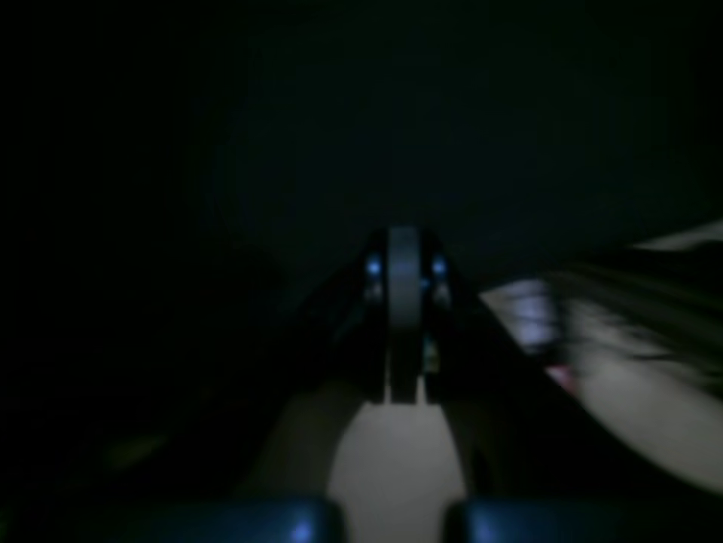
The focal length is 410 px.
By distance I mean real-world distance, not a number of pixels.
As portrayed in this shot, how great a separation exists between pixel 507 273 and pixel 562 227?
2.9 cm

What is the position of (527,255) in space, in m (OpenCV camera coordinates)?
(0.070, -0.007, 0.167)

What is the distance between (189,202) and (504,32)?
144 mm

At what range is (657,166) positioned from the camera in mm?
155

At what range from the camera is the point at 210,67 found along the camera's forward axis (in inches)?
6.71

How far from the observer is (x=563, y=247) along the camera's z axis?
0.164m

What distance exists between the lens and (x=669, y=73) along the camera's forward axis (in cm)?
14.9

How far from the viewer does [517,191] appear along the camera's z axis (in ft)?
0.534

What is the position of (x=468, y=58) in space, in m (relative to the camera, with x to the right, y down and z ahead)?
(0.042, -0.084, 0.158)

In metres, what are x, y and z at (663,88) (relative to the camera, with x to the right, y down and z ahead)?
(0.119, -0.072, 0.150)

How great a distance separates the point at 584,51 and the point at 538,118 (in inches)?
1.19

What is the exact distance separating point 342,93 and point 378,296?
0.354ft

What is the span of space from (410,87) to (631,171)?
0.313 ft

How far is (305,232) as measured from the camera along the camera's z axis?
6.87 inches

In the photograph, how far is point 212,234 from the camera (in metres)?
0.179

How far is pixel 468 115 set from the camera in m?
0.161

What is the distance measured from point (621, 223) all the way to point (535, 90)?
65 millimetres

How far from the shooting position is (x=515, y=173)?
0.531ft
